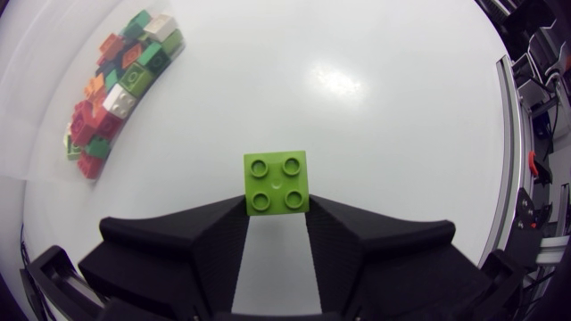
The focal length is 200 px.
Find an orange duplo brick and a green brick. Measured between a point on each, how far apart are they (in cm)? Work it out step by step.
Orange duplo brick: pixel (131, 54), depth ≈ 15.5 cm
Green brick: pixel (274, 169), depth ≈ 9.7 cm
Difference across the image ≈ 18.4 cm
Depth difference = 15.5 - 9.7 = 5.8 cm
Straight-line distance = sqrt(difference across the image^2 + depth difference^2) = sqrt(18.4^2 + 5.8^2) = 19.3 cm
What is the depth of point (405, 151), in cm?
17.0
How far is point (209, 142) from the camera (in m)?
0.185
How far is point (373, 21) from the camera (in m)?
0.216
